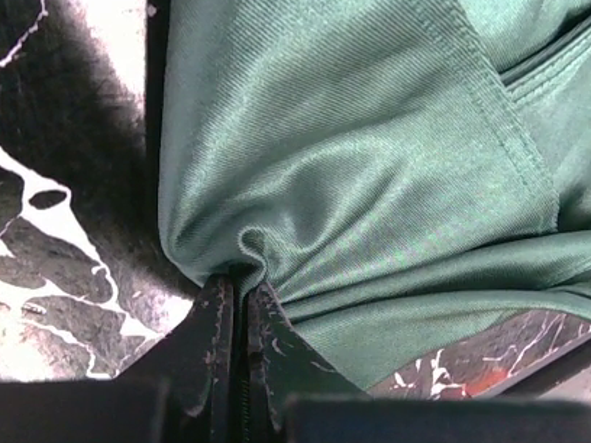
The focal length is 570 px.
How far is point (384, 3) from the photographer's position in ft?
0.399

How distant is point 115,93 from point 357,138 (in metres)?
0.061

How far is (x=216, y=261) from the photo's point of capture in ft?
0.441

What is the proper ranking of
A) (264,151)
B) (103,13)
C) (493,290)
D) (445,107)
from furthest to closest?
(493,290) > (445,107) > (264,151) > (103,13)

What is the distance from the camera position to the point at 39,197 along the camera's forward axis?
0.369ft

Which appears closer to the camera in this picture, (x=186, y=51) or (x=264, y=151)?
(x=186, y=51)

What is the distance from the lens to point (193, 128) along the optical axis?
0.116m

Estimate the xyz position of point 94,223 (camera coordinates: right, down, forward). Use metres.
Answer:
(-0.045, 0.000, 0.123)

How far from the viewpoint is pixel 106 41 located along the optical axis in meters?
0.101

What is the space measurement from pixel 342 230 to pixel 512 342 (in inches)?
6.45

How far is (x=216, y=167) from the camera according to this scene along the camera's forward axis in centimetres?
12.3

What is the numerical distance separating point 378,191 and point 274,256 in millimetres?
35

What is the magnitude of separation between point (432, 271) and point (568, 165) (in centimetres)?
7.0

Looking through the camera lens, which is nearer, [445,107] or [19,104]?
[19,104]

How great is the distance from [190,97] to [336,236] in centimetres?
6.2

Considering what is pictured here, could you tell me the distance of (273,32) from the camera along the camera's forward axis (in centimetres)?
11.0

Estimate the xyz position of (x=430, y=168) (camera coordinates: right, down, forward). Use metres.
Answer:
(0.038, -0.015, 0.163)

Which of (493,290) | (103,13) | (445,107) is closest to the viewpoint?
(103,13)

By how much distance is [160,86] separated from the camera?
0.369ft

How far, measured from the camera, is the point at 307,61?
0.120 metres

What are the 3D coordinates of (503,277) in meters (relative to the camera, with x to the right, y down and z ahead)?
(0.075, 0.020, 0.211)

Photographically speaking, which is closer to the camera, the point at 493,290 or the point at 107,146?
the point at 107,146

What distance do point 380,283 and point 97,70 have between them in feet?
0.361
